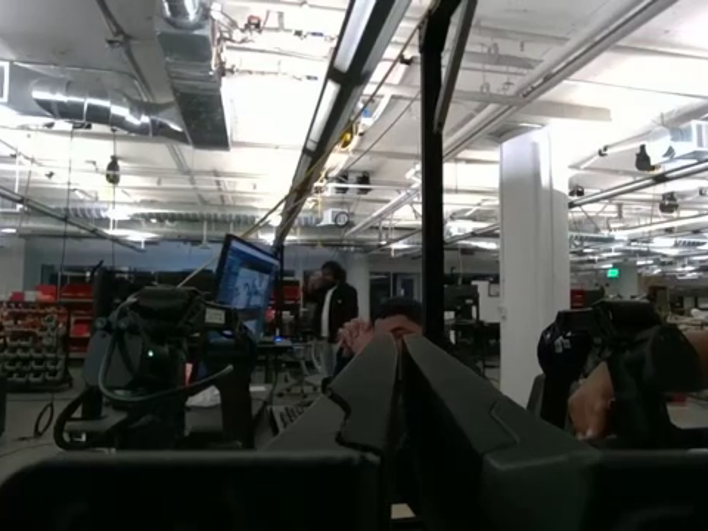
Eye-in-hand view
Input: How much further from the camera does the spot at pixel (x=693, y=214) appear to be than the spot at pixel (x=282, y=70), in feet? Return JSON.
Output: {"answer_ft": 5.7}
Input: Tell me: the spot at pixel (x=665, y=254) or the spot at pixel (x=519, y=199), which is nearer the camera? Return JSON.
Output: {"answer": "spot at pixel (x=519, y=199)"}
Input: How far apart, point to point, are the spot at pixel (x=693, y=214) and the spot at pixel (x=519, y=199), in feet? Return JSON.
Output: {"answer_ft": 8.4}
